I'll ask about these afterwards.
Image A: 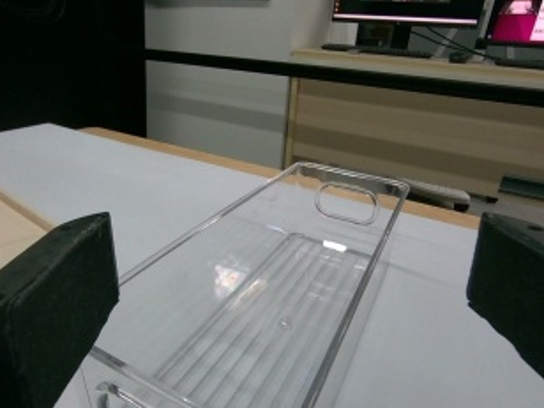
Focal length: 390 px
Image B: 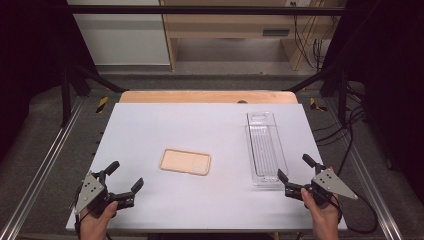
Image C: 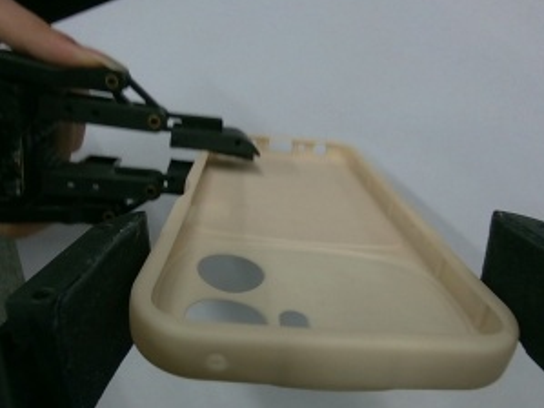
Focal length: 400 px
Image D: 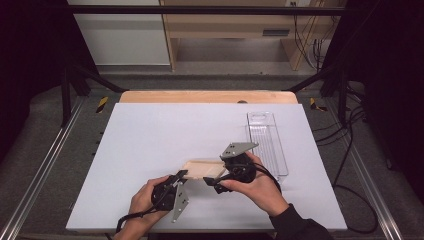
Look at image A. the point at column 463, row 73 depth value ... 1.24 metres
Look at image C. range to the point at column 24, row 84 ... 0.15 metres
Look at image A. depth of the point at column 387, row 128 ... 1.44 metres
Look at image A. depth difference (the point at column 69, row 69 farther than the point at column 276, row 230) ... 1.18 metres
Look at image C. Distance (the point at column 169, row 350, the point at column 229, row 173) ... 0.13 metres
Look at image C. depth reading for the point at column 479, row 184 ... 0.24 metres
